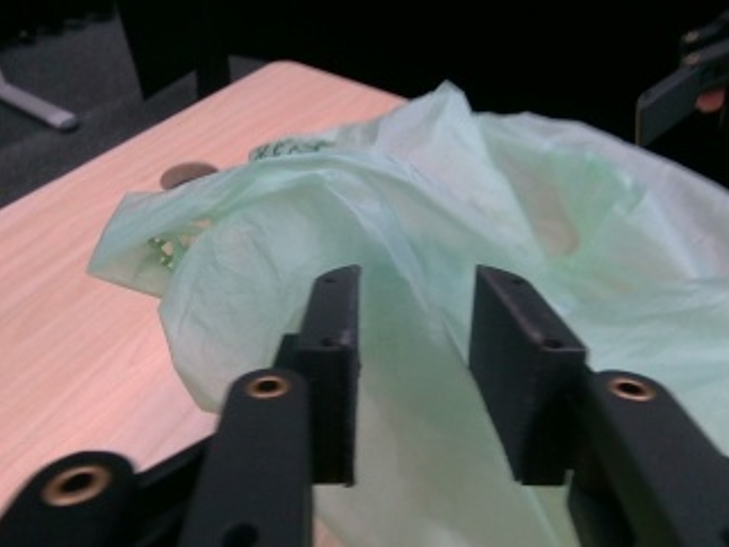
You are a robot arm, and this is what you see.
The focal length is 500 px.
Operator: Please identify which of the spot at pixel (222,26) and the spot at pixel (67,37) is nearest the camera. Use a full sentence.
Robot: Of the spot at pixel (222,26) and the spot at pixel (67,37), the camera is closer to the spot at pixel (222,26).
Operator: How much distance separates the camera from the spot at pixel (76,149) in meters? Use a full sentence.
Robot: From the look of it, the spot at pixel (76,149) is 1.56 meters from the camera.
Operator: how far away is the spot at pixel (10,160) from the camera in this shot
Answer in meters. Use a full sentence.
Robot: From the look of it, the spot at pixel (10,160) is 1.49 meters from the camera.
